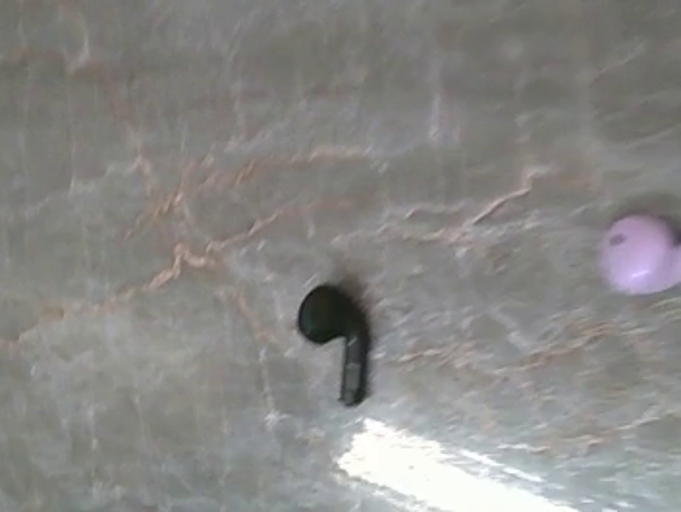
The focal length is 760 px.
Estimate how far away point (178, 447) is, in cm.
23.0
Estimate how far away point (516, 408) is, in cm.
18.0
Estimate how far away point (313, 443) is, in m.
0.207
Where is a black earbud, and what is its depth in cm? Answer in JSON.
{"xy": [328, 313], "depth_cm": 18.7}
